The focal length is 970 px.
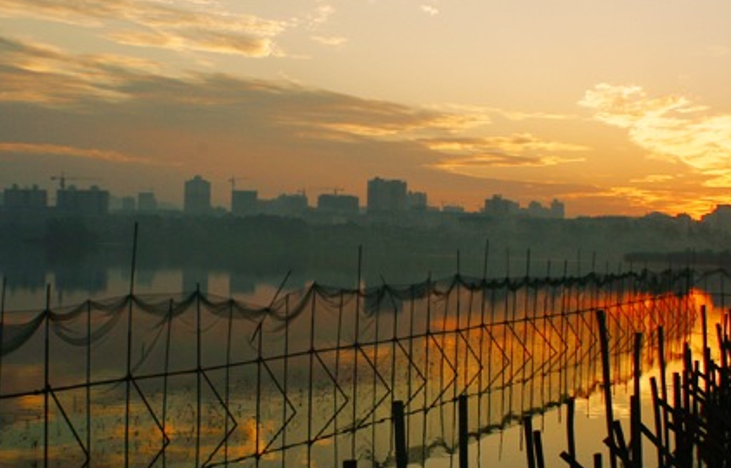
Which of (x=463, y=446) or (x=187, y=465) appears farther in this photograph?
(x=187, y=465)

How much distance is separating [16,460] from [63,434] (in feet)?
6.84

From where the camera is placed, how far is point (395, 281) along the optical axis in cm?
7554

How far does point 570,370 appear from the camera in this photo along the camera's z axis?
29877mm

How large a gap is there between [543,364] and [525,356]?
62cm

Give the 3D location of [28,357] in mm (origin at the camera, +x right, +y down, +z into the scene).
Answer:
(-9015, 3332, 25102)

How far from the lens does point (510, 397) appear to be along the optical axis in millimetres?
23530

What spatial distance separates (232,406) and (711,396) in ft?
29.9

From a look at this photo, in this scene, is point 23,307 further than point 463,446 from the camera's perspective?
Yes

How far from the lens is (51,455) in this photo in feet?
48.5

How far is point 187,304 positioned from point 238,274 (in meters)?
58.5

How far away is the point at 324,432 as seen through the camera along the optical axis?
17759 millimetres

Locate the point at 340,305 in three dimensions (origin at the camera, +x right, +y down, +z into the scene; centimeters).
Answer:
(-54, 151, 2034)

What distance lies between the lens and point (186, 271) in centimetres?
7623

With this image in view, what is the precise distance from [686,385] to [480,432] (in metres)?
7.15

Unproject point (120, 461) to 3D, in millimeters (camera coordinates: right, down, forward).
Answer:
(-3805, 3555, 14715)

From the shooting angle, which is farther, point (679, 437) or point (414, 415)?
point (414, 415)

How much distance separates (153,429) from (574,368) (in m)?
16.3

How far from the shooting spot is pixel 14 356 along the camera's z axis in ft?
82.1

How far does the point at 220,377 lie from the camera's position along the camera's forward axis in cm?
2409

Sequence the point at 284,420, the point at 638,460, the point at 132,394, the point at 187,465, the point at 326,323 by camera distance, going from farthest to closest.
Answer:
the point at 326,323
the point at 132,394
the point at 284,420
the point at 187,465
the point at 638,460

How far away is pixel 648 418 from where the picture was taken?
2146cm

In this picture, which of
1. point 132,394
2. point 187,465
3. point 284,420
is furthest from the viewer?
point 132,394
